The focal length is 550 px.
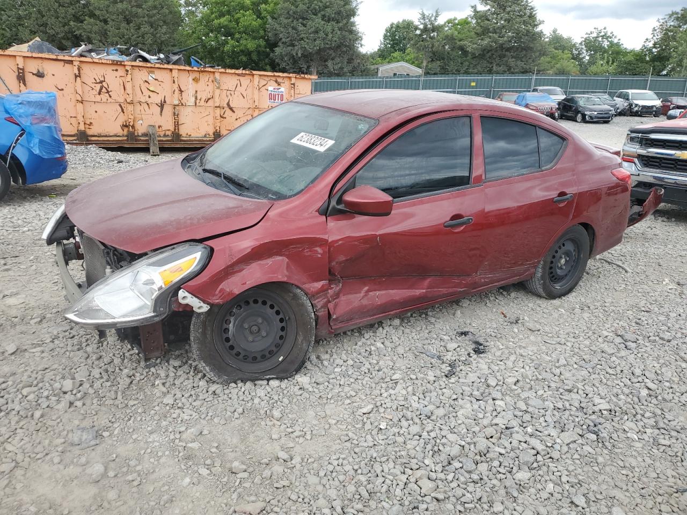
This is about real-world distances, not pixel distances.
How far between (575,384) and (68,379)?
3.15m

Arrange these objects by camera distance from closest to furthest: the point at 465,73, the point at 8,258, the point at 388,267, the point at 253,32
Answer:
the point at 388,267
the point at 8,258
the point at 253,32
the point at 465,73

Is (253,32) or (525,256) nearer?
(525,256)

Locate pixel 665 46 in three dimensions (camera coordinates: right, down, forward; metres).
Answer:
(34.62, -22.67, 58.69)

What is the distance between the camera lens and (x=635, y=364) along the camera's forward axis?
3.83 meters

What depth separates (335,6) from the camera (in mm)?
44281

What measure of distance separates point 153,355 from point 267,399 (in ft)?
2.26

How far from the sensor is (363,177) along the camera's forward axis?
10.9 feet

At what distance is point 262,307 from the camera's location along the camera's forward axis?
10.2 feet

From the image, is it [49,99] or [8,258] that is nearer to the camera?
[8,258]

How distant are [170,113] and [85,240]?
1005 cm

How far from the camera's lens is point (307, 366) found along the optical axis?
11.6 feet

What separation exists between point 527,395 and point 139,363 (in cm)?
243

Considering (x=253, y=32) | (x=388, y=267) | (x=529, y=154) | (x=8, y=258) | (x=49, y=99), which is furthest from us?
(x=253, y=32)

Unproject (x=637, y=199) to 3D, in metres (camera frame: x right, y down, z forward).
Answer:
(3.28, -0.65, 6.08)

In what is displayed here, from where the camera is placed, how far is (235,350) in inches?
124

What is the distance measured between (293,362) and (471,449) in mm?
1140

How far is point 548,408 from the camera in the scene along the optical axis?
3.26 metres

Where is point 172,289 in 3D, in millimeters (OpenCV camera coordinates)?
(-863, 164, 2752)

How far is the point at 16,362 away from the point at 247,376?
145cm

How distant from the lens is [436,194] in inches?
144

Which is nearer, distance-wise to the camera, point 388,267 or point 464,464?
point 464,464

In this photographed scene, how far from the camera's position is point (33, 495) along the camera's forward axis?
2.40m
